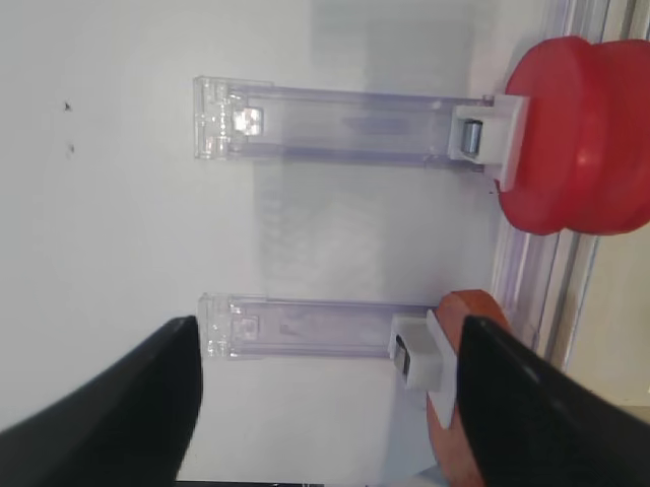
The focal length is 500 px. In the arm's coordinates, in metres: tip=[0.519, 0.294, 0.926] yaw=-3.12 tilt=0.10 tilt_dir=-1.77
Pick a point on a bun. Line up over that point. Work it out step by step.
Bun: pixel (447, 447)
Going straight down, the gripper lands at: (319, 199)
Offset right in the picture ≈ 0.057 m
Offset up in the picture ≈ -0.106 m
Picture right, in the arm's axes = (cos(yaw), sin(yaw)) = (cos(-3.12), sin(-3.12)) = (-1.000, -0.022)
Picture up, in the arm's axes = (-sin(yaw), cos(yaw)) = (0.022, -1.000)
Move = offset right * picture right + offset up * picture up = 0.057 * (-1.000, -0.022) + (-0.106) * (0.022, -1.000) = (-0.059, 0.105) m
Goal = tip + move = (0.519, 0.294) + (-0.059, 0.105) = (0.460, 0.399) m
Length of the move = sqrt((-0.059)^2 + 0.105^2) = 0.120 m
Lined up already (within 0.02 m)? 0.120 >= 0.02, so no
